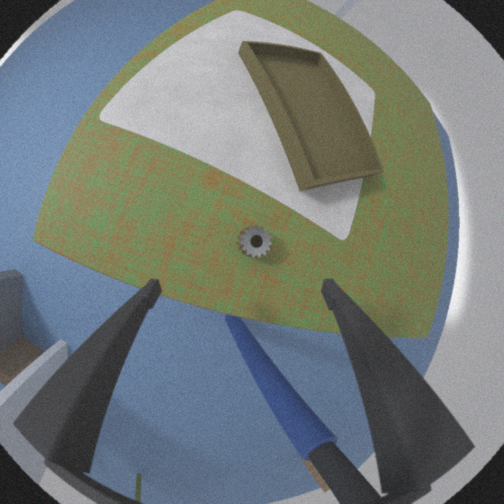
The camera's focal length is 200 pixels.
* **point 212,128 sideways distance from gripper (m):** left: 0.038
* **the gear at 260,241 forward offset from the fingertips along the approach axis (m):** 0.085
* **the tray at 311,114 vertical alignment error from the gripper axis, hand camera (m):** up: 0.148
* **the tray at 311,114 along-axis offset from the jaw tips (m):** 0.198
* **jaw tips to point 291,256 forward along the gripper's axis (m):** 0.101
* **point 293,217 along-axis distance ahead of gripper (m):** 0.122
* **the tray at 311,114 left-right offset relative to the gripper (m):** right: 0.094
